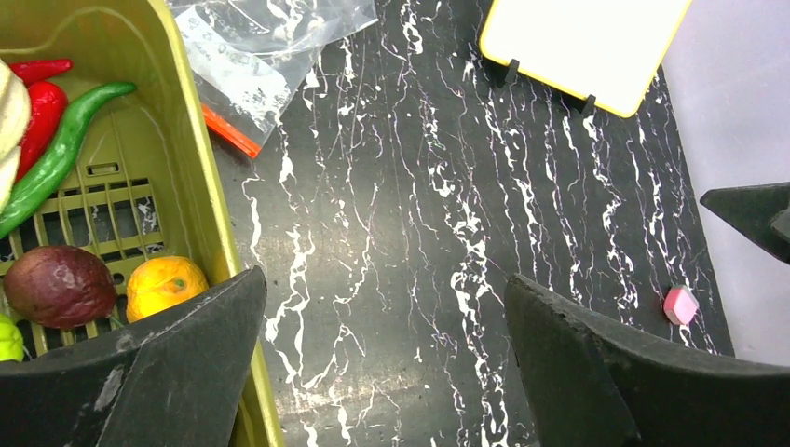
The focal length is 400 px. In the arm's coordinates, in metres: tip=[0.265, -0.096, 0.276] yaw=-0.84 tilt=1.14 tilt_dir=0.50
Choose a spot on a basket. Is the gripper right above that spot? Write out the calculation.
Basket: pixel (135, 209)
Where the gripper would land: (266, 299)
Gap right in the image ≈ -0.114 m
Gap up in the image ≈ 0.070 m
Image right, in the arm's axes = (cos(yaw), sin(yaw)) = (cos(-0.84), sin(-0.84)) = (0.667, -0.745)
Image up, in the arm's axes = (-sin(yaw), cos(yaw)) = (0.745, 0.667)
Move = gap right * image right + gap up * image up = -0.114 * (0.667, -0.745) + 0.070 * (0.745, 0.667) = (-0.024, 0.132) m
Target = tip + move = (0.265, -0.096) + (-0.024, 0.132) = (0.241, 0.036) m
Length of the move = sqrt((-0.024)^2 + 0.132^2) = 0.134 m
Lined up (within 0.02 m)? 0.134 >= 0.02, so no
